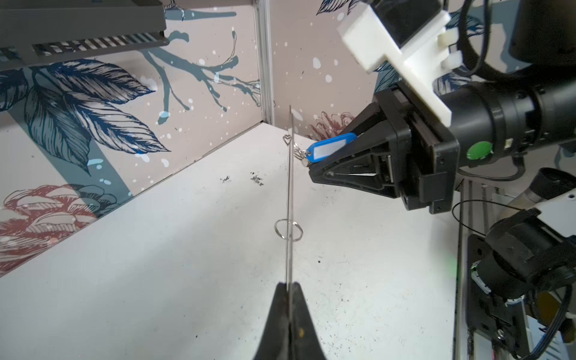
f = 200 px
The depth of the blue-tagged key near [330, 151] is 189mm.
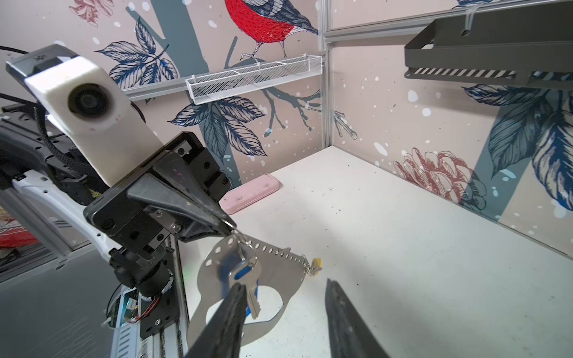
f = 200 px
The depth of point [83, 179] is 240mm.
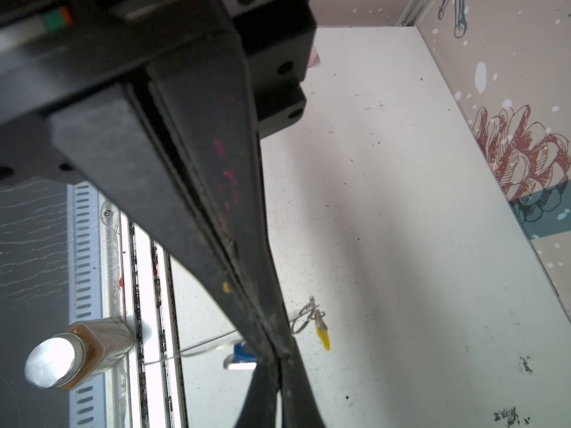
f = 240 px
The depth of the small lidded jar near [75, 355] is 227mm.
